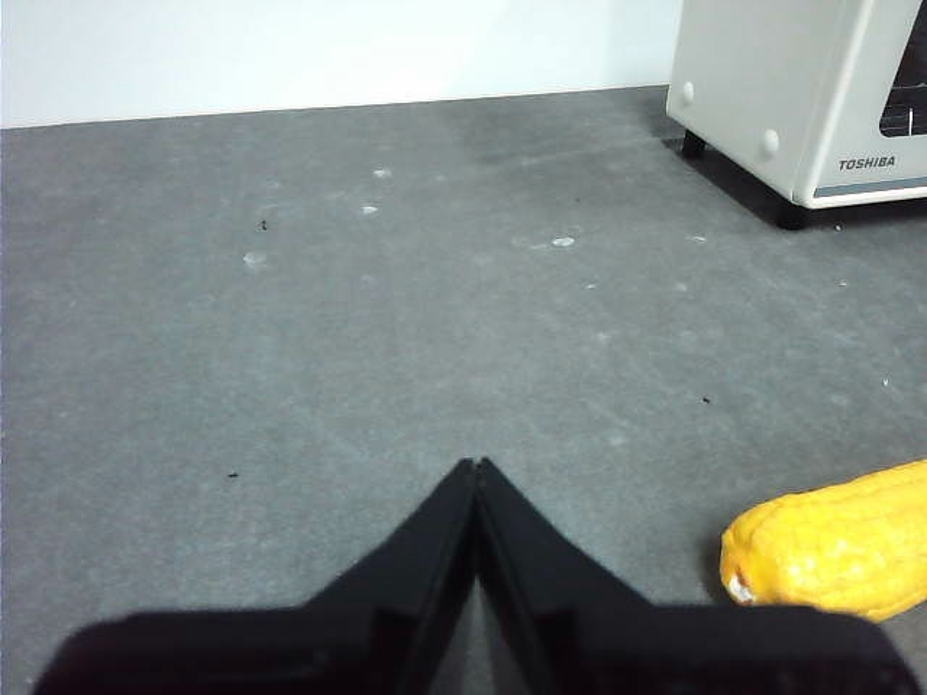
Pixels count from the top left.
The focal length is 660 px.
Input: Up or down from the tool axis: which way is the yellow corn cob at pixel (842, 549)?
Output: It's down.
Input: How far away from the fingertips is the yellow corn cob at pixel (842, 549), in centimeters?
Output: It measures 13.7 centimeters.
